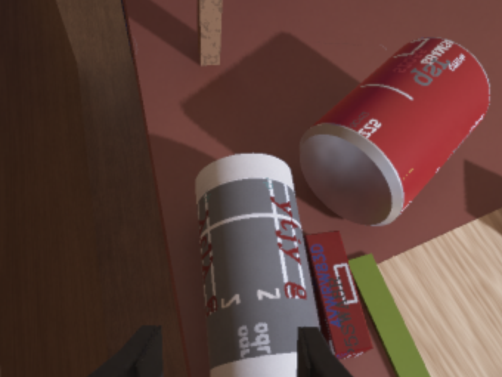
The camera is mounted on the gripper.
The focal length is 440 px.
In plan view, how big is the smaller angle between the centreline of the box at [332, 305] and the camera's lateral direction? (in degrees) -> 80
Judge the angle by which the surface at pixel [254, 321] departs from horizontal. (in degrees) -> 15
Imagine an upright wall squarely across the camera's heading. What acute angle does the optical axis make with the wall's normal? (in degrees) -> 59
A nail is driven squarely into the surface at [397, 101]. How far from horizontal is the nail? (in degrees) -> 84
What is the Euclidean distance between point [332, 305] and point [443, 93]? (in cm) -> 14
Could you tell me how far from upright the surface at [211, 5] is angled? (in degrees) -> 1
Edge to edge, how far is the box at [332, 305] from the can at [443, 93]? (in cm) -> 2
